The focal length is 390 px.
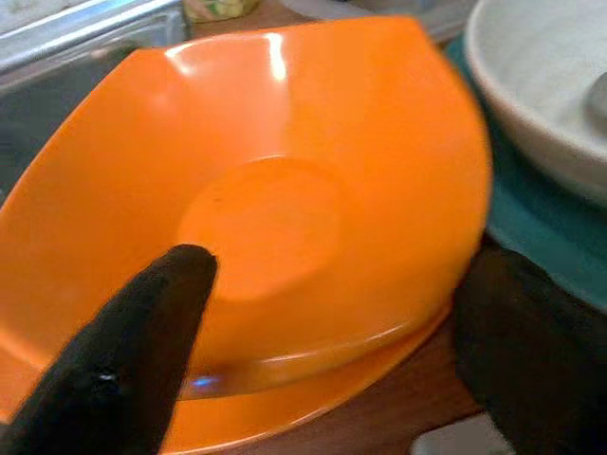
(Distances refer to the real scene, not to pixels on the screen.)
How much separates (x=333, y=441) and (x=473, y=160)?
103 mm

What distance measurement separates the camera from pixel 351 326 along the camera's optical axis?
9.6cm

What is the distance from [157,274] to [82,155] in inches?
5.66

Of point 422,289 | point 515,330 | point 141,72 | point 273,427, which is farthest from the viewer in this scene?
point 141,72

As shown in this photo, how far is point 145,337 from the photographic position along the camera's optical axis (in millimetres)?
64

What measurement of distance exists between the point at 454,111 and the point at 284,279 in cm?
9.8

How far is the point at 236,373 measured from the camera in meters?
0.093

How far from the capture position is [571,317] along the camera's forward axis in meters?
0.067

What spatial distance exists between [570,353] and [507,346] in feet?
0.051

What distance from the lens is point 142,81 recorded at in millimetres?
211

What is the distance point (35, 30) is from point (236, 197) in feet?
1.466

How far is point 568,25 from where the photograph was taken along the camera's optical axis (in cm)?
17.0

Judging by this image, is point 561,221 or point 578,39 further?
point 578,39

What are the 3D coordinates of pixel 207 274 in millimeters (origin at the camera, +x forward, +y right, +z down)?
(95, -24, 13)

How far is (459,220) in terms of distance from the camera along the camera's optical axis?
10.8 cm

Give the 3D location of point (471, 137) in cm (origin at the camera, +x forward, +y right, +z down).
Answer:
(12.2, 5.4, -2.7)

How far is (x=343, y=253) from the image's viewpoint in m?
0.172

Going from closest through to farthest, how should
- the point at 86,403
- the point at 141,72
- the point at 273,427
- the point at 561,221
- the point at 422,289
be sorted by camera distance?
the point at 86,403
the point at 422,289
the point at 273,427
the point at 561,221
the point at 141,72

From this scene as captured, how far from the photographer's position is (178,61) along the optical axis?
21.5 cm

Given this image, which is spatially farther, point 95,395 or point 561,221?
point 561,221

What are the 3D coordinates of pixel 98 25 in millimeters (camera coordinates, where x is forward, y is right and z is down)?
(456, -244, -237)

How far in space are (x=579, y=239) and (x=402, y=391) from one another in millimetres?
83

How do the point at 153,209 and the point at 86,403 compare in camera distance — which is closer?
the point at 86,403
